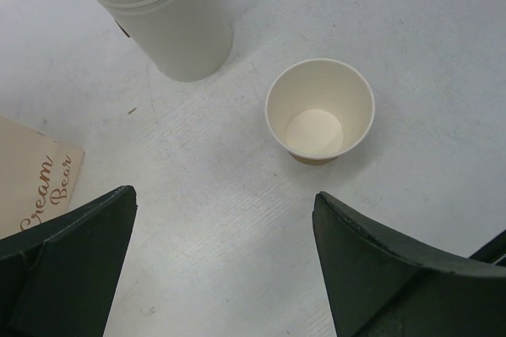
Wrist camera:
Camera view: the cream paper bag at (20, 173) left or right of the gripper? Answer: left
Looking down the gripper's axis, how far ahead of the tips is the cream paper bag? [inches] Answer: 4.2
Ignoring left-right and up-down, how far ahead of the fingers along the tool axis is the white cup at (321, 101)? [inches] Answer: 7.4
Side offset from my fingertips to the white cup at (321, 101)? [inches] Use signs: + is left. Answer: -3.7
